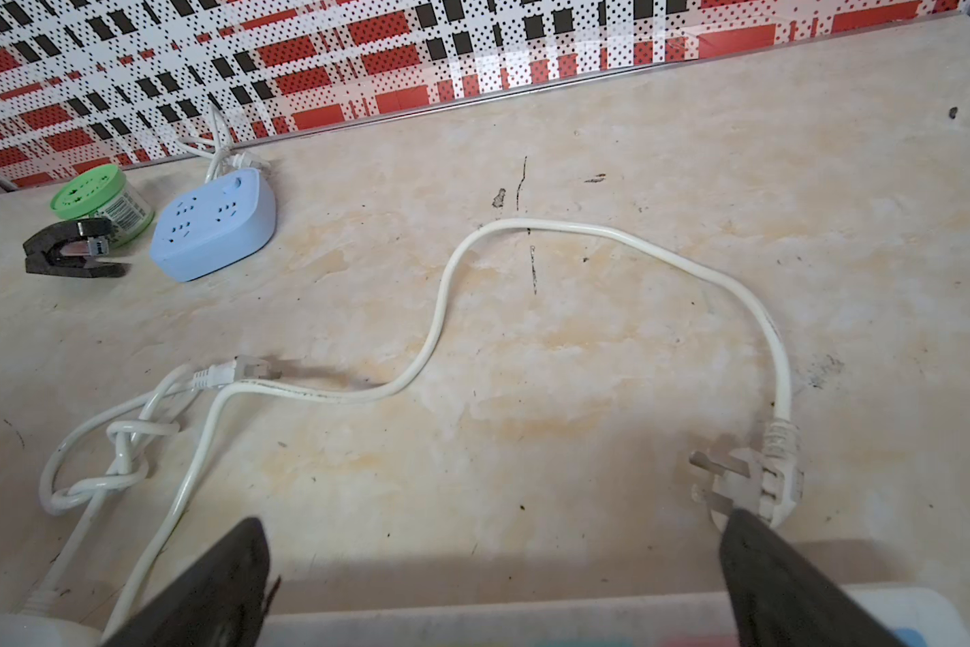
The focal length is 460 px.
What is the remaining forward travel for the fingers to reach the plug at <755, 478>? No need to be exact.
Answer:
Looks like 0.06 m.
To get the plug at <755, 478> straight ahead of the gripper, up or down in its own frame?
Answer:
It's down.
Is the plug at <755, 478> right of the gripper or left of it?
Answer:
The answer is right.
